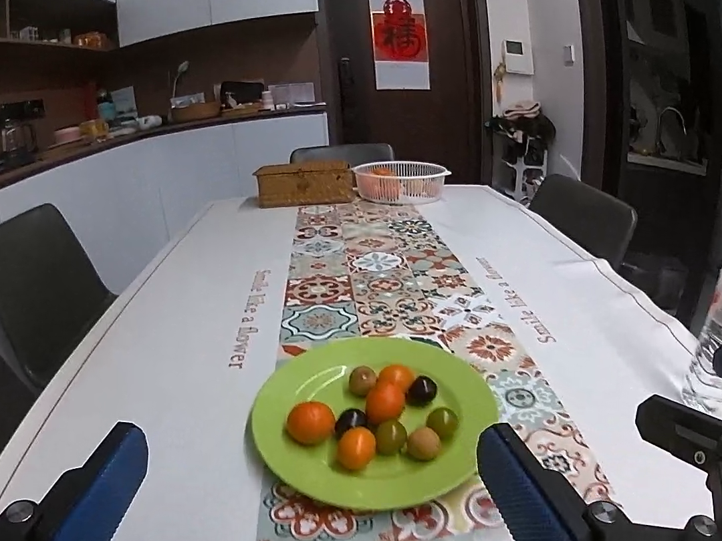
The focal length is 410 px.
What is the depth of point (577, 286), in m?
0.549
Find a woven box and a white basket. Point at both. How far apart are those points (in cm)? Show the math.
Woven box: pixel (303, 182), depth ≈ 102.4 cm
White basket: pixel (402, 182), depth ≈ 95.1 cm
Difference in the image plane ≈ 24.4 cm
Depth difference = 102.4 − 95.1 = 7.3 cm
Straight-line distance = √(difference in the image plane² + depth difference²) = √(24.4² + 7.3²) = 25.5 cm
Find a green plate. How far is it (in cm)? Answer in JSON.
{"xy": [297, 459], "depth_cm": 31.0}
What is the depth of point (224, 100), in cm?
188.1
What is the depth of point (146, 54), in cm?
181.3
